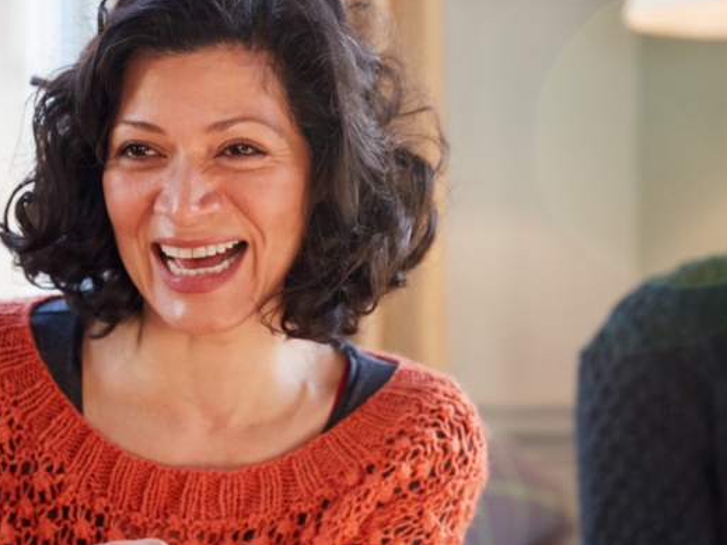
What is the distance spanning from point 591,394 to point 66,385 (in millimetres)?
476

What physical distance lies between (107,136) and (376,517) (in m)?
0.40

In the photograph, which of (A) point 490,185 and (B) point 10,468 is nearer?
(B) point 10,468

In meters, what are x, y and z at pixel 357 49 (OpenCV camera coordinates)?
(-0.01, -0.19, 0.92)

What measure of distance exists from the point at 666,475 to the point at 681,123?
724 millimetres

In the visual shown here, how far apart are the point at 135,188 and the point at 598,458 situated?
1.58 ft

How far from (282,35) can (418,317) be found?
741 millimetres

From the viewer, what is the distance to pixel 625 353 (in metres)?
0.97

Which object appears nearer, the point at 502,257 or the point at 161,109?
the point at 161,109

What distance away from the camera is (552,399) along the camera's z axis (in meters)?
1.70

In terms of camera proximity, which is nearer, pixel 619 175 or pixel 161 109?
pixel 161 109

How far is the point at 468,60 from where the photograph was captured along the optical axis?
61.4 inches

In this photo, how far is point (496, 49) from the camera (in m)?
1.56

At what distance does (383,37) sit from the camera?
103 centimetres

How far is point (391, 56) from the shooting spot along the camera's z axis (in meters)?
1.01

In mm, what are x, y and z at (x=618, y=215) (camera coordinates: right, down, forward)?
(369, -83, 1555)

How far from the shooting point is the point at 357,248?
907 mm

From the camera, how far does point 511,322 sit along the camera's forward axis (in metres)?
1.66

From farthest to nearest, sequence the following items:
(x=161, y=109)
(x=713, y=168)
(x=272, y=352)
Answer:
(x=713, y=168)
(x=272, y=352)
(x=161, y=109)

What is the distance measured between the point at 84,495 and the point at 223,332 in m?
0.18

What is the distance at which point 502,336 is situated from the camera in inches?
65.6

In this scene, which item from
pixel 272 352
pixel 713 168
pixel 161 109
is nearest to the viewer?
pixel 161 109

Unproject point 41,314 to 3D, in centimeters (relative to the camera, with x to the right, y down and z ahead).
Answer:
(-30, 4, 94)
